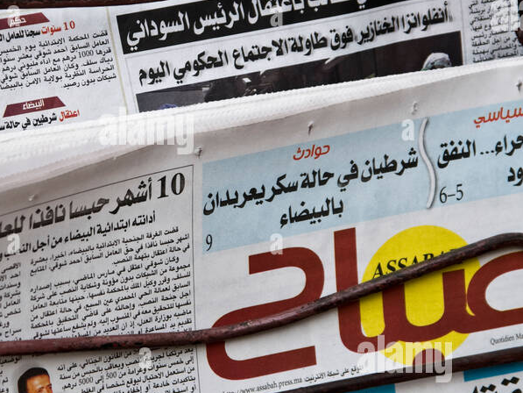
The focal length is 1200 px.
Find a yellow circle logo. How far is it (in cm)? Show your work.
Location: (417, 296)
Opposite edges: (405, 366), (429, 227)
Size in pixels = √((429 - 405)² + (366 - 227)²) = 141 px
Actual size ≈ 5.9 cm
Distance from the camera = focal length × actual size / size in pixels = 1200 × 5.9 / 141 = 50.2 cm
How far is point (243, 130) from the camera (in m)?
0.471
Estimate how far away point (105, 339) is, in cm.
47.2
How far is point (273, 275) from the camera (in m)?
0.491
